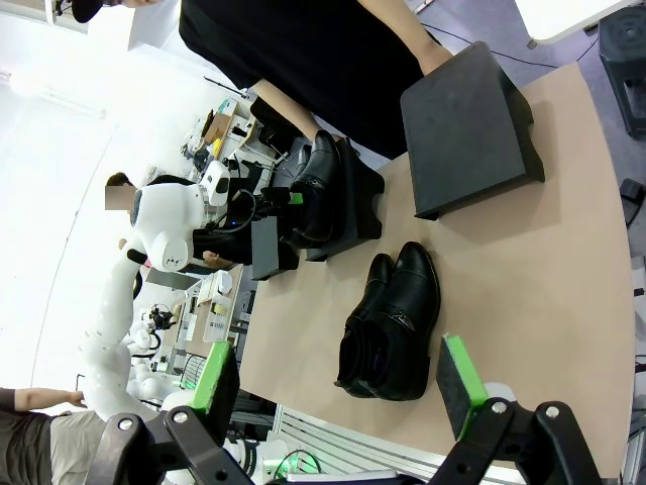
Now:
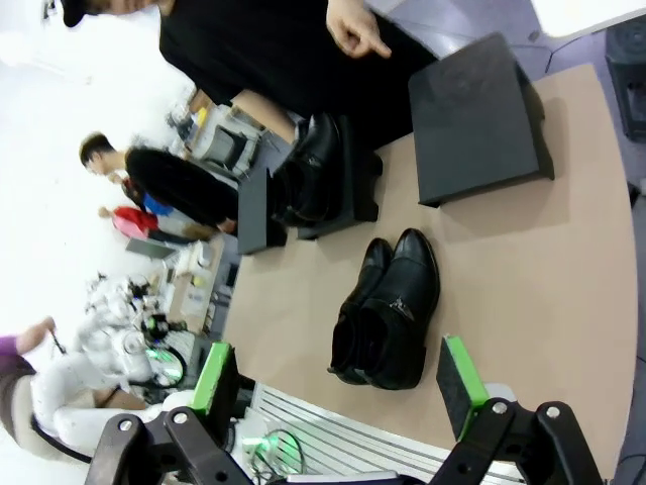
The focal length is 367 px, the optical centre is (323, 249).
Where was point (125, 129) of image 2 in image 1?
[142, 162]
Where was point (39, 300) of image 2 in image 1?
[62, 331]
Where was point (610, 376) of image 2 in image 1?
[610, 373]
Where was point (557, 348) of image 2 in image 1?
[556, 349]
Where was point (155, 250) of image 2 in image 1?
[177, 280]
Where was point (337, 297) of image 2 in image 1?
[346, 314]
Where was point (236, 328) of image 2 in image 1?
[252, 352]
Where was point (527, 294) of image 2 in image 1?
[524, 298]
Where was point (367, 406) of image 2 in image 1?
[376, 419]
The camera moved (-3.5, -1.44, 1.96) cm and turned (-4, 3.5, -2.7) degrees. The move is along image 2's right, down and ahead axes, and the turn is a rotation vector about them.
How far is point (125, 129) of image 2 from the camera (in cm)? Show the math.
Match in image 1: (142, 162)
Lens distortion: too large to triangulate
Depth ≈ 443.9 cm
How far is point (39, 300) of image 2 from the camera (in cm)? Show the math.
Match in image 1: (62, 331)
Lens distortion: too large to triangulate
Depth ≈ 351.2 cm
